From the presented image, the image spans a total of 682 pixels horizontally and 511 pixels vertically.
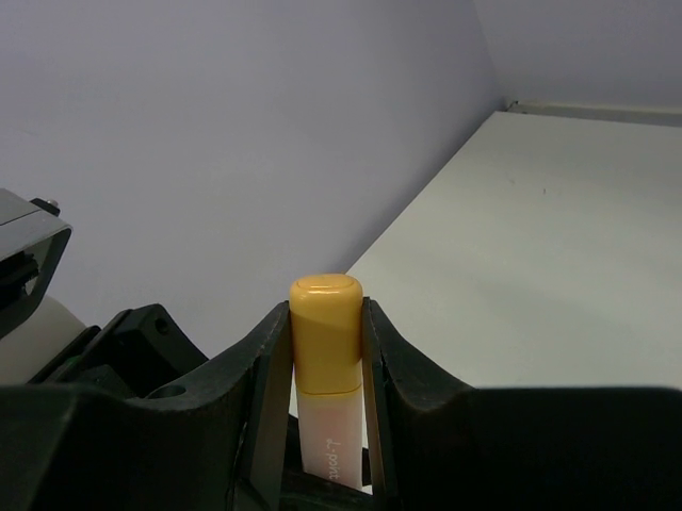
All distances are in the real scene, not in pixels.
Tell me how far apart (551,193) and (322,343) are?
48.1 cm

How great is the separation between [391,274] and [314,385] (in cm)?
44.3

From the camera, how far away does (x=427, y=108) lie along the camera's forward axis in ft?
2.04

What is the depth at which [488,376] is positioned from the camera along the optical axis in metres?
0.42

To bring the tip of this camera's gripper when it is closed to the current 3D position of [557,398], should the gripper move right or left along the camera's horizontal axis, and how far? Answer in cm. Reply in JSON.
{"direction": "right", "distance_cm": 2.2}

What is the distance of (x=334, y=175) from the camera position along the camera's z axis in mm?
580

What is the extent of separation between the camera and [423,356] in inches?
3.76

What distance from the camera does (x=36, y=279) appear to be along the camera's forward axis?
126mm

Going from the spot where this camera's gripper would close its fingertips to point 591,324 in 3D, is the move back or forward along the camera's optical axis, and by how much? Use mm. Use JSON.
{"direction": "forward", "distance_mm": 248}

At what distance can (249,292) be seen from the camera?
22.79 inches

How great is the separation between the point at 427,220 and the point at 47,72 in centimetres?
46.7

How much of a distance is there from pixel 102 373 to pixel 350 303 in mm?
74

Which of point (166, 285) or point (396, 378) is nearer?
point (396, 378)

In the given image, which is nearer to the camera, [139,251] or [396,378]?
[396,378]

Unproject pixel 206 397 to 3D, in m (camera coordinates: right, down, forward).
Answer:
(-0.023, 0.023, 0.071)

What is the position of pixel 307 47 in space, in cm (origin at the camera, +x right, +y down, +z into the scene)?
(-4.2, -25.1, 49.7)

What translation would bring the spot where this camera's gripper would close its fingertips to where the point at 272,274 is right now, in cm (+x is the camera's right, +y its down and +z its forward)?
(-9.3, 0.2, 43.7)

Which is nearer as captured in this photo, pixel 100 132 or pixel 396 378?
pixel 396 378

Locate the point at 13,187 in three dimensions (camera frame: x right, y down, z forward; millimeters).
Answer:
(-317, -68, 400)

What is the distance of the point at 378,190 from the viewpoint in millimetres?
628

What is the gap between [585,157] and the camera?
52.8 centimetres

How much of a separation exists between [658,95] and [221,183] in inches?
21.93

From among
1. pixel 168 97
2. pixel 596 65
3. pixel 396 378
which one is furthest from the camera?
pixel 596 65

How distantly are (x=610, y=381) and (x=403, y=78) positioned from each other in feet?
1.45

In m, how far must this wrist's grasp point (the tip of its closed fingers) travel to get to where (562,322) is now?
0.35

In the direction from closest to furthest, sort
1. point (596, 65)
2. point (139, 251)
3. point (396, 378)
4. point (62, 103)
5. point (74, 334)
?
point (396, 378)
point (74, 334)
point (62, 103)
point (139, 251)
point (596, 65)

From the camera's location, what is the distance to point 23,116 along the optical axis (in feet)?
1.26
